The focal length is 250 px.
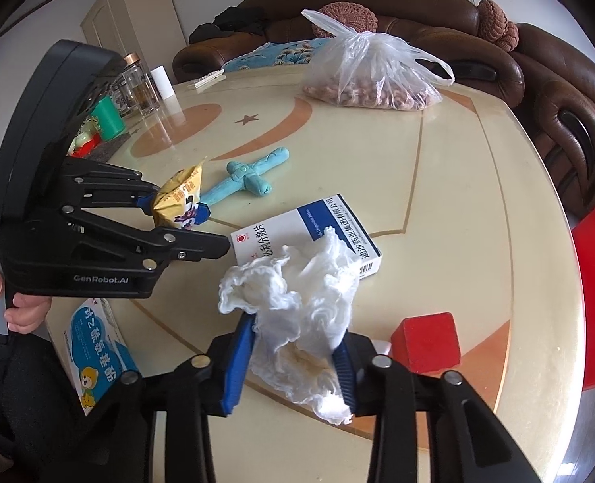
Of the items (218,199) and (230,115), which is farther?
(230,115)

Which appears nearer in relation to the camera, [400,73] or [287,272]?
[287,272]

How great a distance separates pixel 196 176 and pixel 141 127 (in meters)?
0.538

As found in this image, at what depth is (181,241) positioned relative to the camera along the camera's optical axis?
0.421 ft

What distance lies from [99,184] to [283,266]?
0.431 feet

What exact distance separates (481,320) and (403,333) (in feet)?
0.245

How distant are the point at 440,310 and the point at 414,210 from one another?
0.284ft

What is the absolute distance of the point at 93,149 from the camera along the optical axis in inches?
15.31

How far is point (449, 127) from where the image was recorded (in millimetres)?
264

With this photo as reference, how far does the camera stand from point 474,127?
0.263 metres

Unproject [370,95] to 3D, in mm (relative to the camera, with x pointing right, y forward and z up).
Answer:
(105, 294, 211)

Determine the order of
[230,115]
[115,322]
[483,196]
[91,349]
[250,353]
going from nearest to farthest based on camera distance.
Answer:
[250,353]
[91,349]
[115,322]
[483,196]
[230,115]

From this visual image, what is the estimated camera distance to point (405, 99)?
283mm

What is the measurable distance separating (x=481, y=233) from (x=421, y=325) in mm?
120

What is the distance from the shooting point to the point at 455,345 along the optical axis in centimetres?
9.2

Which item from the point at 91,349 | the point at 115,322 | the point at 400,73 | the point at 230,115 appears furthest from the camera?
the point at 230,115

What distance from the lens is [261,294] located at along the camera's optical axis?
9.8 cm

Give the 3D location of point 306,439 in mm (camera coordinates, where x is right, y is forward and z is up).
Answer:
(6, 101, -108)

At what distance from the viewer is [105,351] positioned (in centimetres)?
12.2

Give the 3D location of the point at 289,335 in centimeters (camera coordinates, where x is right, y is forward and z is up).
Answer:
(-0.3, 9.2, -3.7)

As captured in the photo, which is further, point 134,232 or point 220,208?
point 220,208

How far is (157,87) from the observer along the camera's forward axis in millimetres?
562

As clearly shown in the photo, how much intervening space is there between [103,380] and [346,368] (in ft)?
0.533
